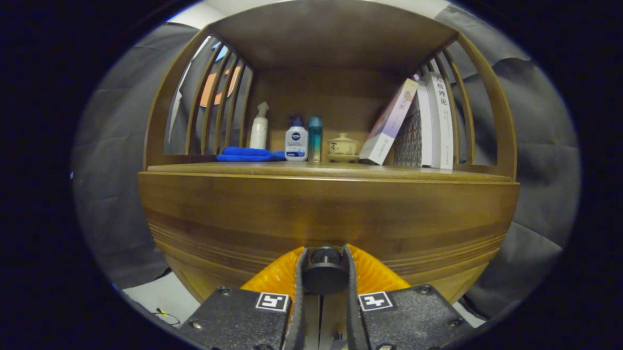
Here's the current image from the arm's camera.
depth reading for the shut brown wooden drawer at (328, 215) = 135 millimeters.
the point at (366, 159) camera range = 326 millimeters.
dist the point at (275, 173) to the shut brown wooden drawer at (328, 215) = 59 millimeters.
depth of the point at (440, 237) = 124 millimeters.
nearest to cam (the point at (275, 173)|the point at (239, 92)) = The point at (275, 173).
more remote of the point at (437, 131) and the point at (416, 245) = The point at (437, 131).
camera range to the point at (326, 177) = 136 millimeters.
